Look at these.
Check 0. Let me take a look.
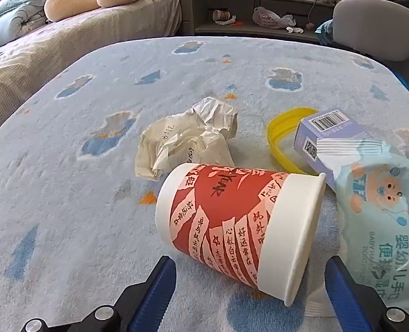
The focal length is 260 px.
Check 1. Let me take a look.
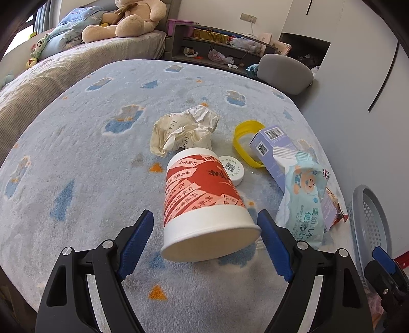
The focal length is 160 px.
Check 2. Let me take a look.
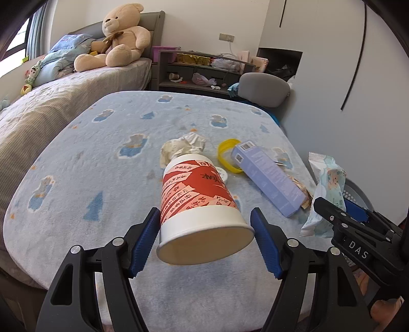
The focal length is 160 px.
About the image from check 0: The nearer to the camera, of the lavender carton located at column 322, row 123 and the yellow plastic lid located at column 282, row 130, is the lavender carton.
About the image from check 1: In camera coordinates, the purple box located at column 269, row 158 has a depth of 17.9 cm.
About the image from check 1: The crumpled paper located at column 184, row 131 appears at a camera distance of 17.4 cm.
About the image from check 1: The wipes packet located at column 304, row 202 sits 12.1 cm from the camera.
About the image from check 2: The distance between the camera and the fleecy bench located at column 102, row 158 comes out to 25.5 cm.
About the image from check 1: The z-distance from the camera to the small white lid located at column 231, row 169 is 18.2 cm.
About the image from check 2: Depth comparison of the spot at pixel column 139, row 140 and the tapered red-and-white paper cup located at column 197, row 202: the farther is the spot at pixel column 139, row 140.
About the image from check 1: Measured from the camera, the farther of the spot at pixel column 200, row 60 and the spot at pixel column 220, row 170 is the spot at pixel column 200, row 60.
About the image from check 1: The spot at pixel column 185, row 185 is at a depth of 10.5 cm.
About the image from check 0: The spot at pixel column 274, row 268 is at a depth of 9.8 cm.
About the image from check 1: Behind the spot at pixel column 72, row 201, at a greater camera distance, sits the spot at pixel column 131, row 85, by 16.2 cm.
